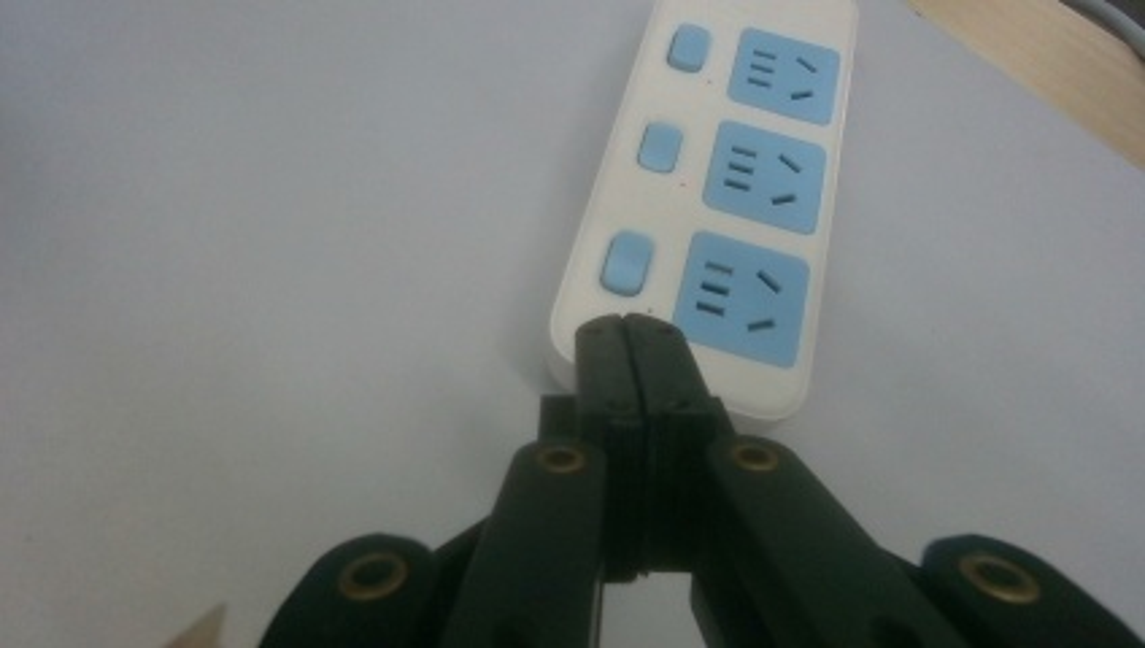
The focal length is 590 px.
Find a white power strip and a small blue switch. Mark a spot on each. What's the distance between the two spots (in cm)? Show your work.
White power strip: at (706, 228), depth ≈ 17.1 cm
Small blue switch: at (630, 249), depth ≈ 16.5 cm
Offset in the image plane ≈ 2.4 cm
Depth offset = 17.1 − 16.5 = 0.6 cm
Straight-line distance = √(offset in the image plane² + depth offset²) = √(2.4² + 0.6²) = 2.5 cm
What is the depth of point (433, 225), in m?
0.198
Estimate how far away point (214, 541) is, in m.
0.159
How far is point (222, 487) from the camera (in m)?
0.164
